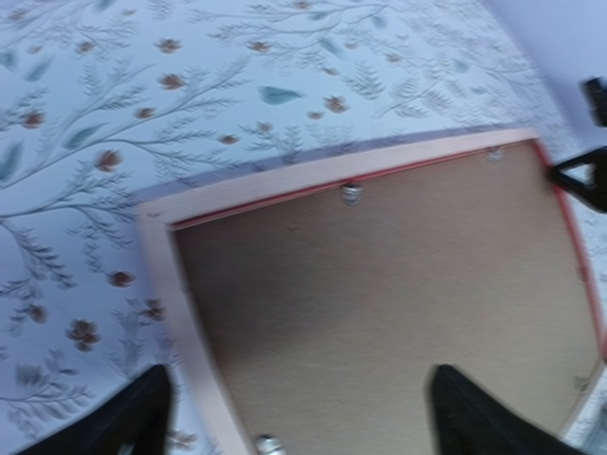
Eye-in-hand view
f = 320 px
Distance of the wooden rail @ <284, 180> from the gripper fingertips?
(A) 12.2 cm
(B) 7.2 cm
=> A
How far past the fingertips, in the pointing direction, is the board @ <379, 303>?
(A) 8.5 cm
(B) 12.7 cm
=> A
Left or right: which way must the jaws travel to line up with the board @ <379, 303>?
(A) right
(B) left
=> A
